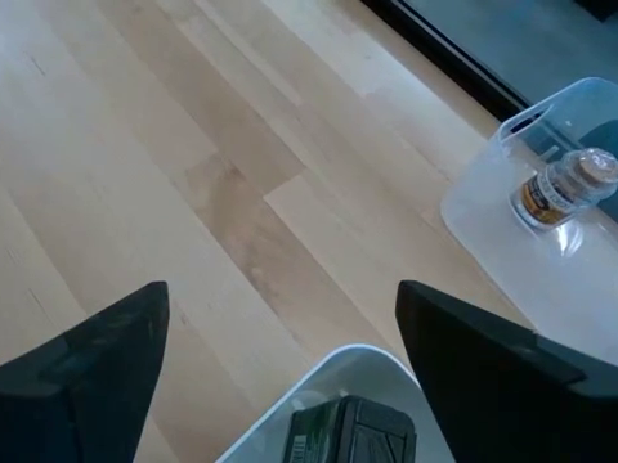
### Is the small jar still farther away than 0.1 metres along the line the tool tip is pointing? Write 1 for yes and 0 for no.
1

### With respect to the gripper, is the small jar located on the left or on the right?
right

